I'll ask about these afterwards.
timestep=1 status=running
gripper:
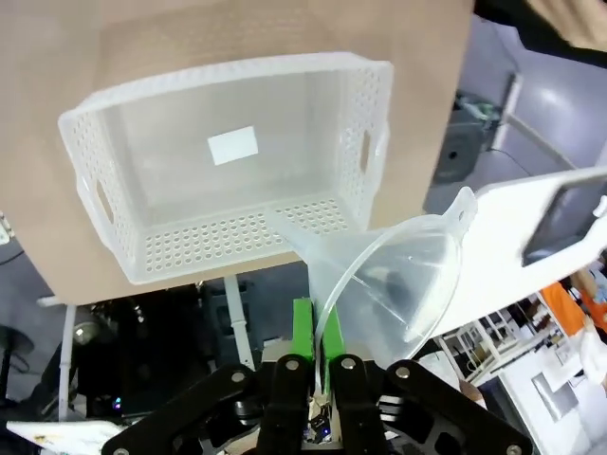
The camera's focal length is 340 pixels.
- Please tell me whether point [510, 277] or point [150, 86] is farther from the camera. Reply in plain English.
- Point [510, 277], it's more distant.
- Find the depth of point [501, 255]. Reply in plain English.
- Maybe 76.1 cm.
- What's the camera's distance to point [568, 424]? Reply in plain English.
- Around 309.5 cm.
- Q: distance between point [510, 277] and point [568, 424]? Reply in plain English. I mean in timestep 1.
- Around 436.4 cm, point to point.
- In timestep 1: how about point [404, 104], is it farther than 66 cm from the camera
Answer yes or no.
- no
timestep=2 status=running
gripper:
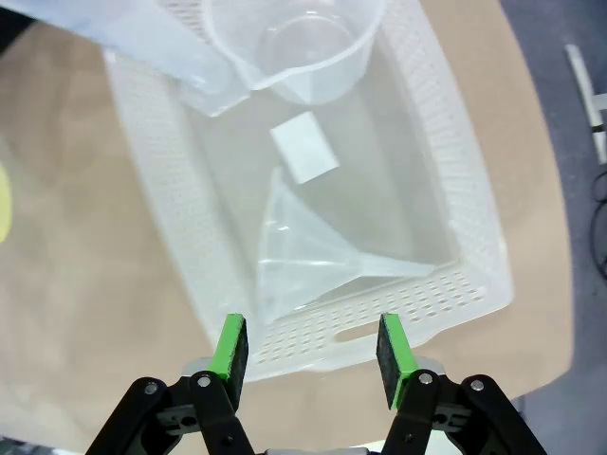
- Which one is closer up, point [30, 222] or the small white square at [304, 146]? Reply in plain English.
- The small white square at [304, 146] is closer.
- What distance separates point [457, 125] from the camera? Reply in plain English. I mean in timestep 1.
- 102.9 cm or so.
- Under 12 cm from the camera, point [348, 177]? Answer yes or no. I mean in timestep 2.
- no
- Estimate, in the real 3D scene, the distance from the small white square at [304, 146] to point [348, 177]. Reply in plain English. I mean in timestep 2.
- My estimate is 4.4 cm.
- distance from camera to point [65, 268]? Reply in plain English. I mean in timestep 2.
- About 32.4 cm from the camera.
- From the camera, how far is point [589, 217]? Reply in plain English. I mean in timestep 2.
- Point [589, 217] sits about 105.0 cm away.
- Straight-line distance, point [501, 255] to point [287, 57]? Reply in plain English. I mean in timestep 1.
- I get 71.4 cm.
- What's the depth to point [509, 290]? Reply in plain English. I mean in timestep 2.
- 20.5 cm from the camera.
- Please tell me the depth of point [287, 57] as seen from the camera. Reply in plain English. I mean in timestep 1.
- I'd estimate 30.2 cm.
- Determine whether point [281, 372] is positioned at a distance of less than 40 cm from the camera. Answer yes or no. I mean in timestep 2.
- yes
